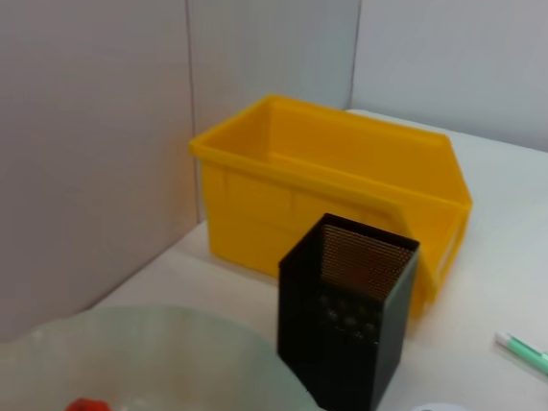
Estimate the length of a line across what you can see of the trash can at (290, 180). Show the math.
Real size ≈ 25.7 cm
Opposite edges: (190, 144), (462, 242)
Apparent size = √((462 - 190)² + (242 - 144)²) = 289 px
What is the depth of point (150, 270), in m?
0.524
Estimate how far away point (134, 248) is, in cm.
50.7
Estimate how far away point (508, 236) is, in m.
0.604
